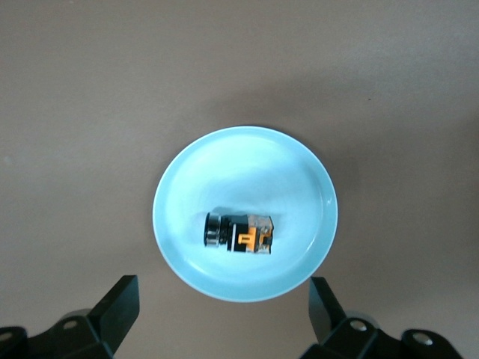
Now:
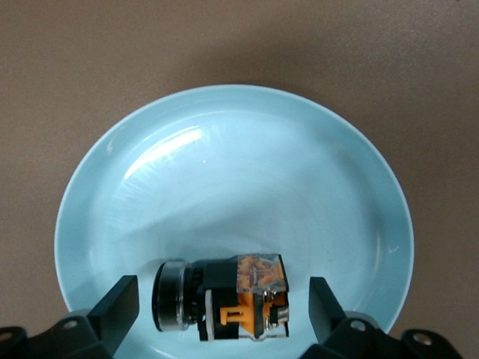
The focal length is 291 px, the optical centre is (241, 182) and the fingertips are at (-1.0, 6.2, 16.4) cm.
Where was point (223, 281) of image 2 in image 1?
[241, 221]
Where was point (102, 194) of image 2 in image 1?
[177, 177]
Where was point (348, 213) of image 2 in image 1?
[306, 193]
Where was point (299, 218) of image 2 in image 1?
[280, 195]
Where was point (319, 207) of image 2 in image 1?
[292, 190]
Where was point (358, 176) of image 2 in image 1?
[312, 174]
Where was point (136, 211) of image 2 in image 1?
[194, 186]
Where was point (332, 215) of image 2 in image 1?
[298, 195]
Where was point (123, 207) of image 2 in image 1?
[188, 183]
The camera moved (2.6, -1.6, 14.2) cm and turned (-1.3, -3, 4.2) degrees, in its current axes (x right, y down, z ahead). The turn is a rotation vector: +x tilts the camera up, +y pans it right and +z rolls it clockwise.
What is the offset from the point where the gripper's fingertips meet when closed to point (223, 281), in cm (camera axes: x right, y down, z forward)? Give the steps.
Same point in image 1: (241, 221)
Lens distortion: small
Without the rotation = (241, 221) rotated by (1.3, 3, -4.2) degrees = (259, 214)
Shift in y = 214 − 281 = -67 px
Pixels from centre = 214 − 182 = 32 px
Depth = (focal length × move down − pixels from centre × move ahead) / shift = (291 × (-1.6) − 32 × 14.2) / (-67) = (-465.6 − 454.4) / (-67) = -920 / (-67) = 13.7 cm
Right of the camera = (x − centre x) × depth / focal length = (223 − 241) × 13.7 / 291 = -0.8 cm
Down from the camera = (y − centre y) × depth / focal length = (281 − 182) × 13.7 / 291 = 4.7 cm
From the fingertips = (right, down, depth) − fingertips = (-0.8, 4.7, 13.7) − (-1.0, 6.2, 16.4) = (0.2, -1.5, -2.7) cm
Would closing now pinch that exact spot? maybe
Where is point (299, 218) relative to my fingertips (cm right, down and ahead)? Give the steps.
Same point in image 1: (280, 195)
Lens distortion: small
Without the rotation = (280, 195) rotated by (1.3, 3, -4.2) degrees = (296, 185)
Shift in y = 185 − 218 = -33 px
Pixels from centre = 185 − 182 = 3 px
Depth = (focal length × move down − pixels from centre × move ahead) / shift = (291 × (-1.6) − 3 × 14.2) / (-33) = (-465.6 − 42.6) / (-33) = -508.2 / (-33) = 15.4 cm
Right of the camera = (x − centre x) × depth / focal length = (299 − 241) × 15.4 / 291 = 3.1 cm
Down from the camera = (y − centre y) × depth / focal length = (218 − 182) × 15.4 / 291 = 1.9 cm
From the fingertips = (right, down, depth) − fingertips = (3.1, 1.9, 15.4) − (-1.0, 6.2, 16.4) = (4.1, -4.3, -1.0) cm
Would closing now pinch that exact spot? no
